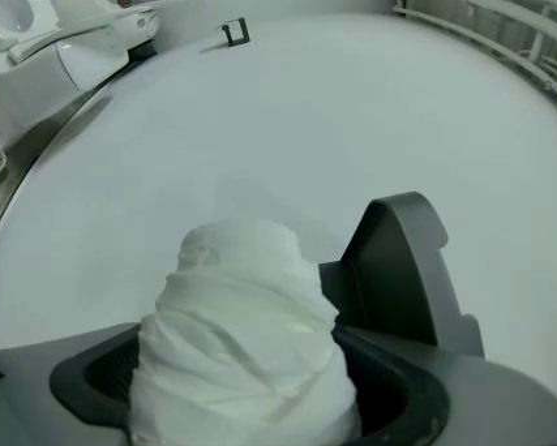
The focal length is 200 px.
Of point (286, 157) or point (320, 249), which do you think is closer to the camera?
point (320, 249)

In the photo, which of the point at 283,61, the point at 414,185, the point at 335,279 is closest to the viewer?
the point at 335,279

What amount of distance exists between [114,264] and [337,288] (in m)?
0.25

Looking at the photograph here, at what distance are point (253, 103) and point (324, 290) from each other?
333 mm

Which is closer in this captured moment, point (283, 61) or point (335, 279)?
point (335, 279)

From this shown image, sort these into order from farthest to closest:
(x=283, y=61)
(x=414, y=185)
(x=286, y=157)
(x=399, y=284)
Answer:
(x=283, y=61), (x=286, y=157), (x=414, y=185), (x=399, y=284)

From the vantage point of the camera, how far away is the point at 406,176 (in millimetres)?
203

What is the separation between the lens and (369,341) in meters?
0.08

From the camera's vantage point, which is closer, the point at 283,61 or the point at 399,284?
the point at 399,284

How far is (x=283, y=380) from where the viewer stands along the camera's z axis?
0.197ft

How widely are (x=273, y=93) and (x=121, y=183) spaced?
0.32 m

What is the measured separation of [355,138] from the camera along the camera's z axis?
243 millimetres

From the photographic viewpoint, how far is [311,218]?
0.630 ft

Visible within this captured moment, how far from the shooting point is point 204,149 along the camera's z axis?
0.902 feet

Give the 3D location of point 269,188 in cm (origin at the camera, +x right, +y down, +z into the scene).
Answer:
(-1.0, -3.8, 21.8)

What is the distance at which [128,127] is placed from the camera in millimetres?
378

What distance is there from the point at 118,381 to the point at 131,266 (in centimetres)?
15.8

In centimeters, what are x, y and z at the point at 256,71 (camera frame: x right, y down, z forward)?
(-4.2, -39.0, 43.5)

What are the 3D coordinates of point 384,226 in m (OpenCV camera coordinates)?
(0.059, 0.002, 0.106)

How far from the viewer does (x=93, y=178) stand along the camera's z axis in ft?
0.94

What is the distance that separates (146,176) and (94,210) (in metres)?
0.11

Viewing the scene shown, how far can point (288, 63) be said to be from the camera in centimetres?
43.9

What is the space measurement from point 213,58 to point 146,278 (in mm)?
819
